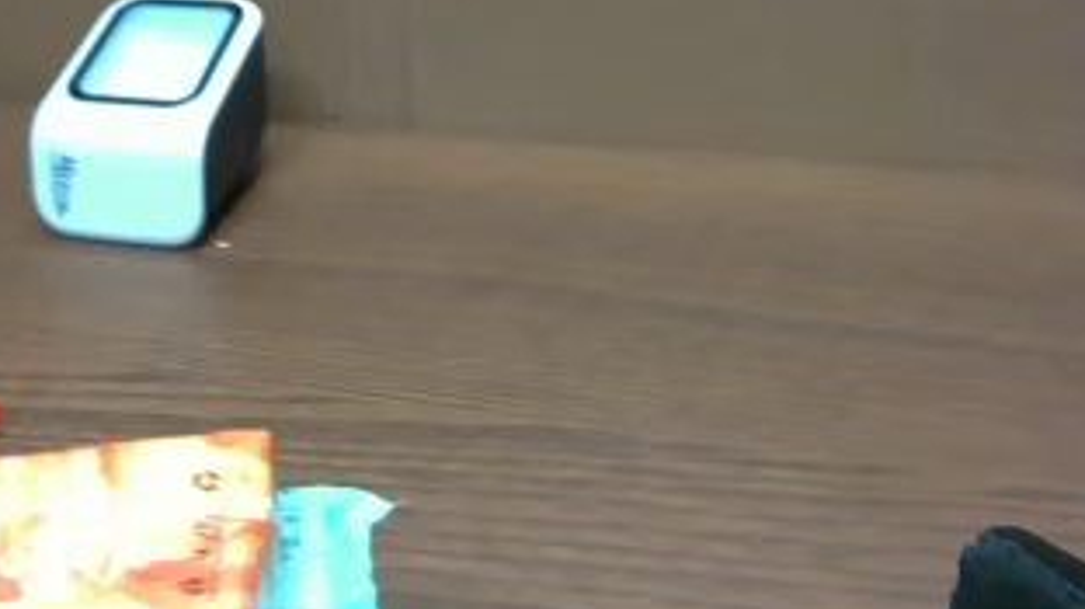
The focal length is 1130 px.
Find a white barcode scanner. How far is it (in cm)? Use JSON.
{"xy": [144, 140], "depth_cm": 51.7}
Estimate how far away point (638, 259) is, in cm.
51.4
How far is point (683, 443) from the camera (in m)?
0.40
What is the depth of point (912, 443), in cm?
39.4
